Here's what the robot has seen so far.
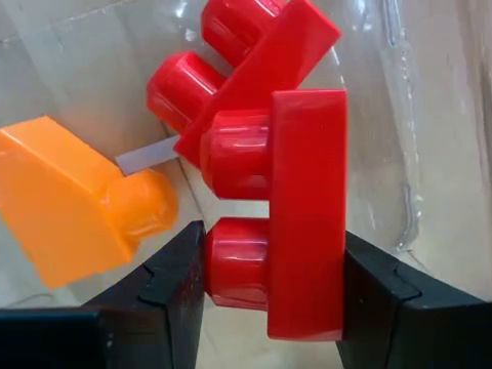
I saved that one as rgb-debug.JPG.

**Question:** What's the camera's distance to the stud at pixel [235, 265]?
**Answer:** Around 8.9 cm.

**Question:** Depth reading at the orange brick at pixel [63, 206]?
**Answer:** Around 11.9 cm.

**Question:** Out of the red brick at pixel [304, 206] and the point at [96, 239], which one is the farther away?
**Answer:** The point at [96, 239].

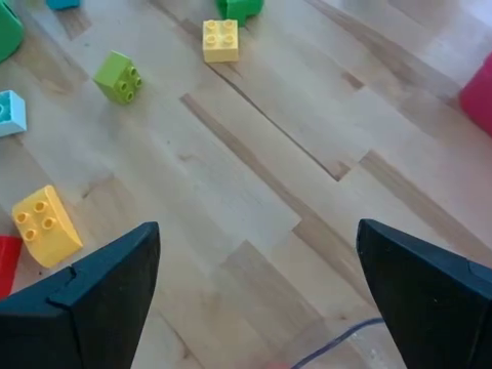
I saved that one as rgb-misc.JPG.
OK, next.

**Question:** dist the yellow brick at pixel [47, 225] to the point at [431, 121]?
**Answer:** Around 33.2 cm.

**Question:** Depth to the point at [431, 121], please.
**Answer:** Around 29.7 cm.

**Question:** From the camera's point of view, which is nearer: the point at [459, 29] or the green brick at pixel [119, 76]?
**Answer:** The green brick at pixel [119, 76].

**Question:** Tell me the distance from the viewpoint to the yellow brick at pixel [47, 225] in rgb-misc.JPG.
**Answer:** Around 25.7 cm.

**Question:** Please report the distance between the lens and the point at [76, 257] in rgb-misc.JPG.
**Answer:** Around 27.0 cm.

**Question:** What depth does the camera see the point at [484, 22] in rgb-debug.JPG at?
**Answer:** Around 13.3 cm.

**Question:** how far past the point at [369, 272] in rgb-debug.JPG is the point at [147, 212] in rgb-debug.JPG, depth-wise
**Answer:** Around 5.3 cm.

